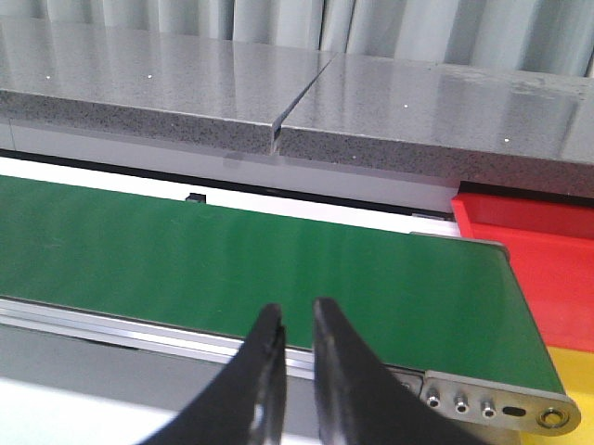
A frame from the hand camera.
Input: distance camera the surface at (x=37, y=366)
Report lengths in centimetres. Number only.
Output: 32.2
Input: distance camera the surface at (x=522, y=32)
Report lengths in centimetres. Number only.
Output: 101.0
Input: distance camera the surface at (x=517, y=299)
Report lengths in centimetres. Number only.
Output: 31.4
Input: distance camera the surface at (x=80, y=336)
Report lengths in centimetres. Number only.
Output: 27.8
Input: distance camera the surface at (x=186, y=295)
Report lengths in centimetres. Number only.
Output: 29.1
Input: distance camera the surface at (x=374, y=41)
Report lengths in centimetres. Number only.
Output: 109.4
